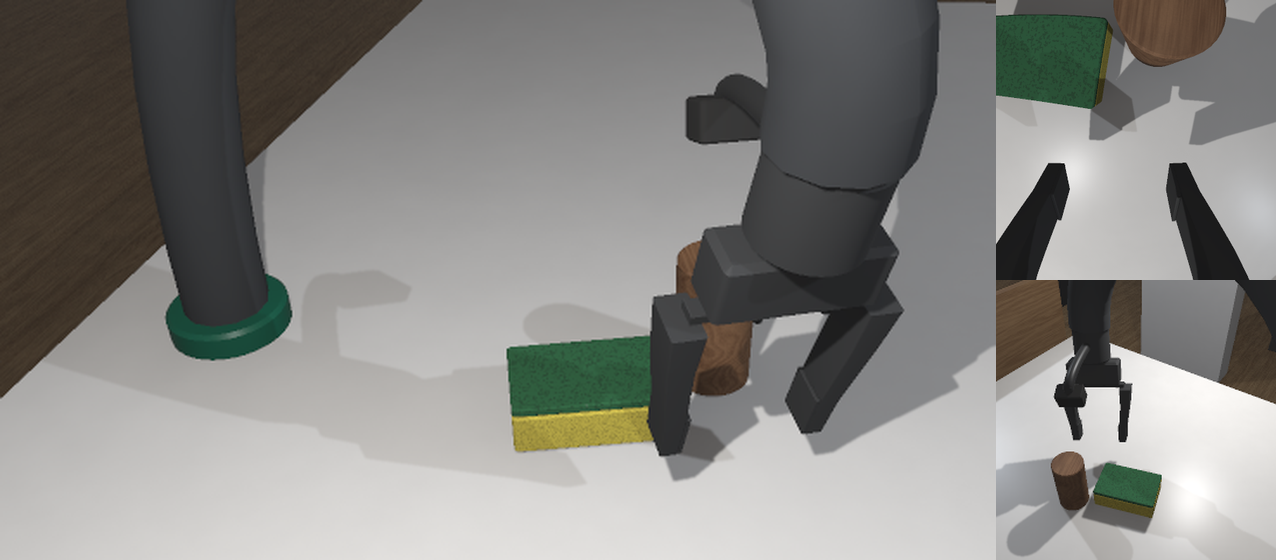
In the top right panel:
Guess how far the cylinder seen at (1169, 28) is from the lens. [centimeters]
Maybe 8.3 centimeters.
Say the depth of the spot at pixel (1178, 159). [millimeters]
Estimated at 195 millimeters.
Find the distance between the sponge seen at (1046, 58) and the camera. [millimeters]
Looks like 139 millimeters.
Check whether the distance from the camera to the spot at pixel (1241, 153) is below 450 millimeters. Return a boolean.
True
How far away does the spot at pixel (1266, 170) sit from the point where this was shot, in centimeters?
Roughly 19.6 centimeters from the viewpoint.
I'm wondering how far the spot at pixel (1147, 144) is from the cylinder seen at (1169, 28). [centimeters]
12.0 centimeters
